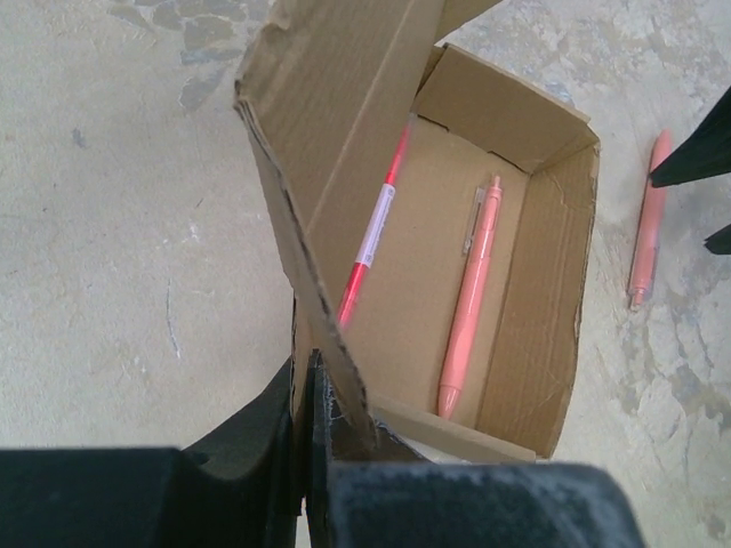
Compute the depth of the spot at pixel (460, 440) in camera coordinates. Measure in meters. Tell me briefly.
0.199 m from the camera.
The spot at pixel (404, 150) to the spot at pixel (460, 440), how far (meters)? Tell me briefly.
0.161 m or so.
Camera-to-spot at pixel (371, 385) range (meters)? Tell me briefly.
Roughly 0.235 m from the viewpoint.
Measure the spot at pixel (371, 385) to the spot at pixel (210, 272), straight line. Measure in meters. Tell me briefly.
Around 0.093 m, point to point.
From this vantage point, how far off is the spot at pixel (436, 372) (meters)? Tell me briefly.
The spot at pixel (436, 372) sits about 0.248 m away.
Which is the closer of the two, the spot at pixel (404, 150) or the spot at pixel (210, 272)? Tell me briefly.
It's the spot at pixel (210, 272).
